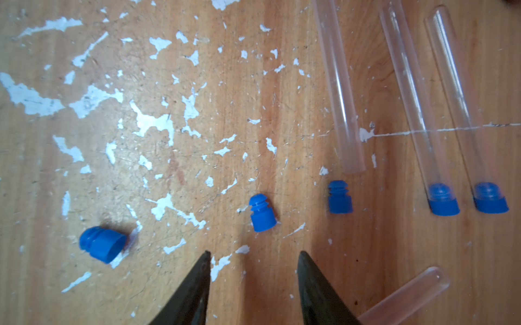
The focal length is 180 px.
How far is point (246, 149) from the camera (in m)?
0.132
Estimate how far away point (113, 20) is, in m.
0.121
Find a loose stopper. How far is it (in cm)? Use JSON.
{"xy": [261, 213], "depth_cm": 12.3}
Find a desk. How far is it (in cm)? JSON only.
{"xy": [281, 84], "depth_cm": 13.6}
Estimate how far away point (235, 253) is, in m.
0.131
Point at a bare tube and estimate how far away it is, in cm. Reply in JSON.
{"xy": [403, 295], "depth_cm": 14.8}
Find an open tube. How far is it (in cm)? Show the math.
Location: (339, 92)
Endpoints: (327, 87), (350, 84)
Size in the image = sqrt((350 - 327)^2 + (87 - 84)^2) = 23 px
Real size ≈ 1.9 cm
Distance = focal length * real size / size in the image = 180 * 1.9 / 23 = 14.9 cm
